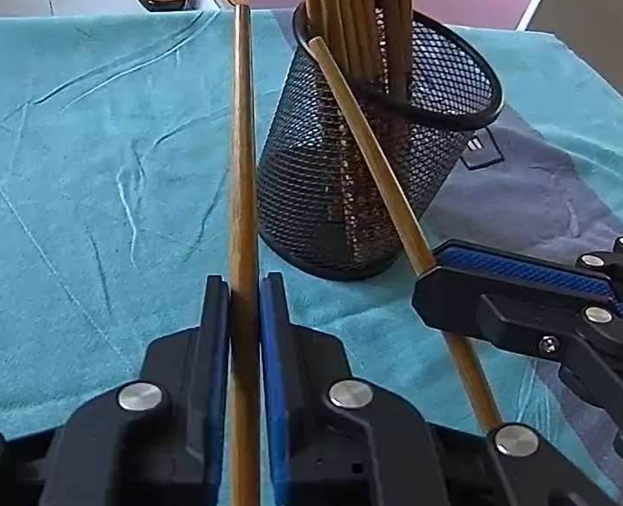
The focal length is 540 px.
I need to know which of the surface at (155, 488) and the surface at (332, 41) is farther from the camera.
surface at (332, 41)

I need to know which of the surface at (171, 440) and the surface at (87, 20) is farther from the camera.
surface at (87, 20)

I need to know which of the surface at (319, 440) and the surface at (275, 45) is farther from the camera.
surface at (275, 45)

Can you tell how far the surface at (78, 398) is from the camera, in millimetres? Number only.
154

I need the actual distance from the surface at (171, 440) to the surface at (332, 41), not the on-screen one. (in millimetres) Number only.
150

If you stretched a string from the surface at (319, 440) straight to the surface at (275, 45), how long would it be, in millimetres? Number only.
279

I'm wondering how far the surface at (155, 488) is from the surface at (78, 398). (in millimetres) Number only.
104

